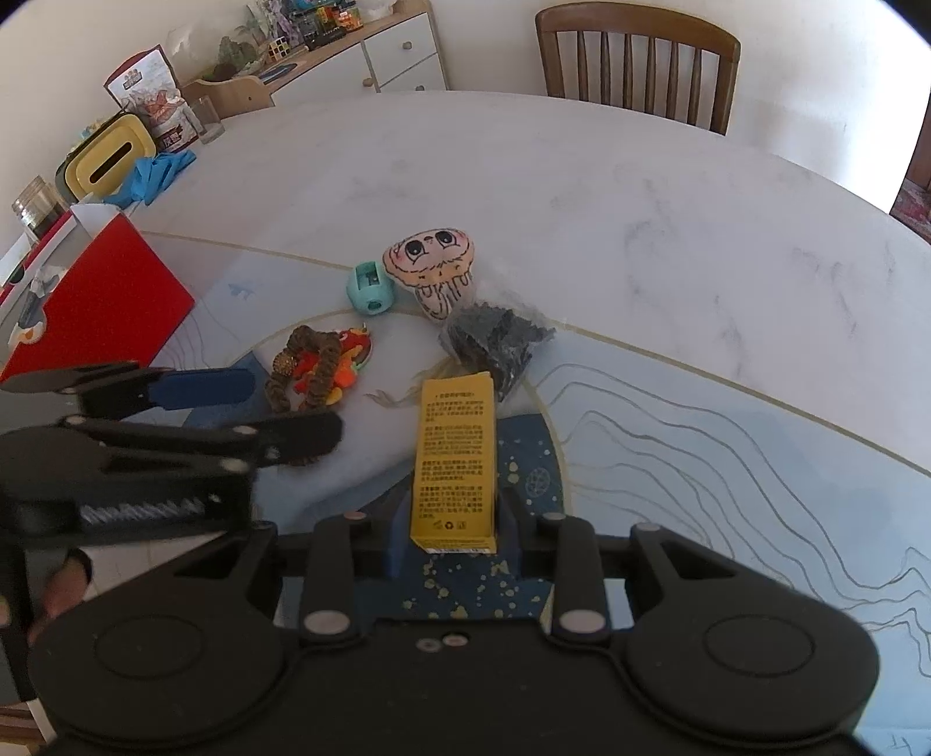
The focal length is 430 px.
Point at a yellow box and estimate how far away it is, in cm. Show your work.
Pixel: (454, 471)
Edges: (415, 462), (495, 462)
Size in the image = 495 − 415 = 80 px
Physical size ≈ 2.7 cm
Depth = focal length × physical size ÷ size in the image = 430 × 2.7 ÷ 80 = 14.5 cm
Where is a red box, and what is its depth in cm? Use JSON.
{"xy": [117, 303], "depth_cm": 24.3}
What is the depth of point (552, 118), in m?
0.348
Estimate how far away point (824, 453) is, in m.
0.161
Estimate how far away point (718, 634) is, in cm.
4.8
